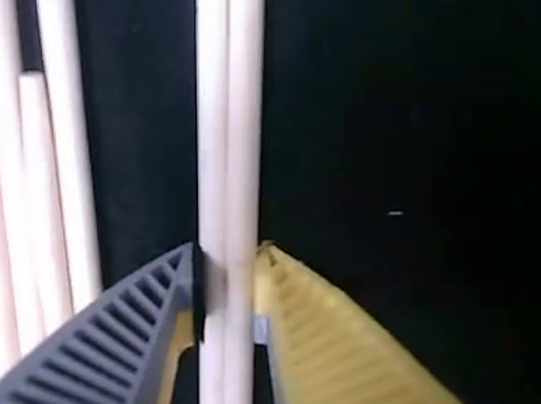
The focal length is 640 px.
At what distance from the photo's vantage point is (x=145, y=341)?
0.333 ft

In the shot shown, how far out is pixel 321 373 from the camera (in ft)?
0.323

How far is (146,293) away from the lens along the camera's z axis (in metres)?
0.114

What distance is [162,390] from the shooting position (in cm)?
10.1

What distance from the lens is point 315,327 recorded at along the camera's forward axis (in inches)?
4.23

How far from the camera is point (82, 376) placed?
0.092 meters

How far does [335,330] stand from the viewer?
0.106 meters

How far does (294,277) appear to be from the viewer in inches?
4.75
